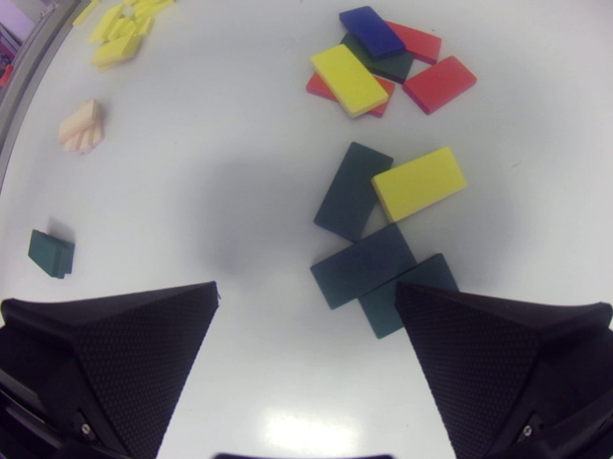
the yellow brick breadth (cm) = 2.1
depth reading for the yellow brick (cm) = 12.2
